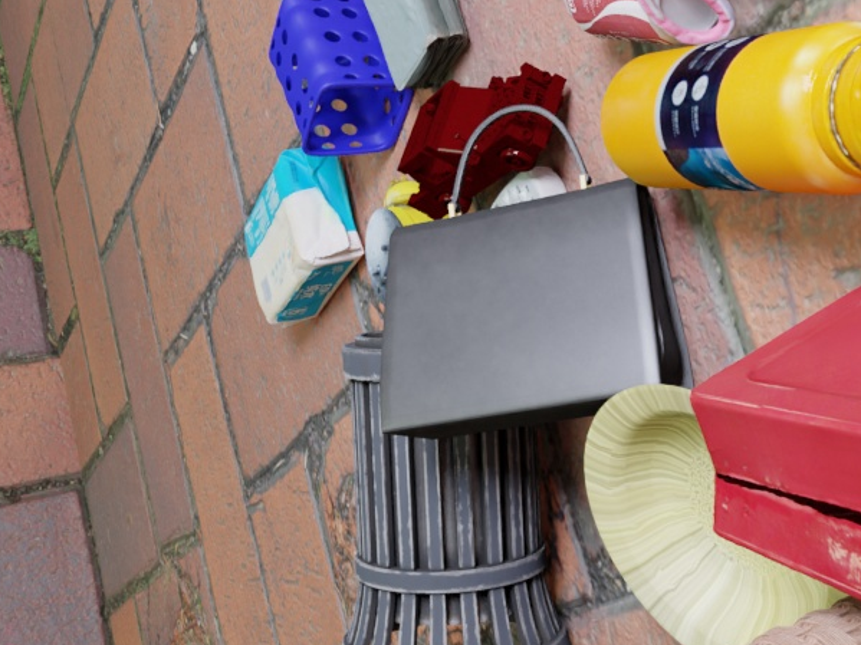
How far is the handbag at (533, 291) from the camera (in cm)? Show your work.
Edge pixels: (529, 105), (531, 426)
True size ≈ 19.8 cm
Size in the image = √((531 − 529)² + (426 − 105)²) = 321 px
Focal length ≈ 1320 px
Distance from the camera = focal length × true size ÷ size in the image = 1320 × 19.8 ÷ 321 = 81.4 cm
